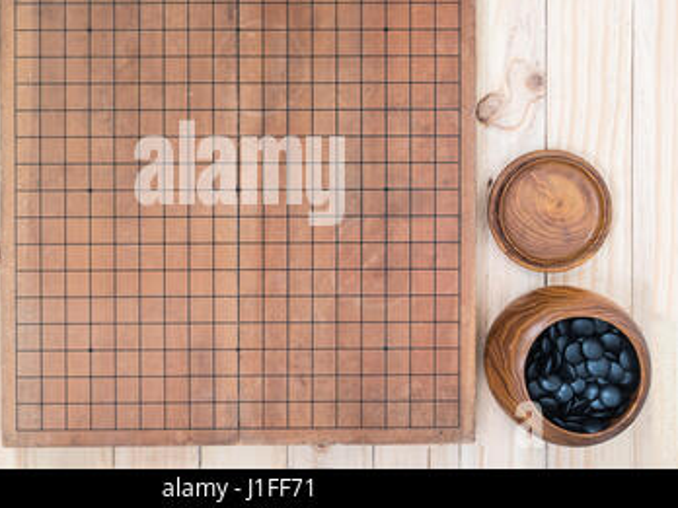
(1) Depth reading at the pile of black stones at (x=581, y=374)? No need to be exact.
Solution: Approx. 749mm.
(2) Depth reading at the wooden go board at (x=238, y=187)? No need to be exact.
Solution: Approx. 774mm.
(3) Depth reading at the wooden bowl lid at (x=550, y=211)? No need to be exact.
Solution: Approx. 792mm.
(4) Depth reading at the point at (x=71, y=259)? No need to be exact.
Solution: Approx. 772mm.
(5) Depth reading at the point at (x=371, y=0)? No need to be exact.
Solution: Approx. 773mm.
(6) Depth reading at the point at (x=567, y=209)? No need to be exact.
Solution: Approx. 794mm.
(7) Calculate the distance from the wooden go board at (x=238, y=187) to the wooden bowl lid at (x=550, y=211). No need to be exact.
Solution: Approx. 282mm.
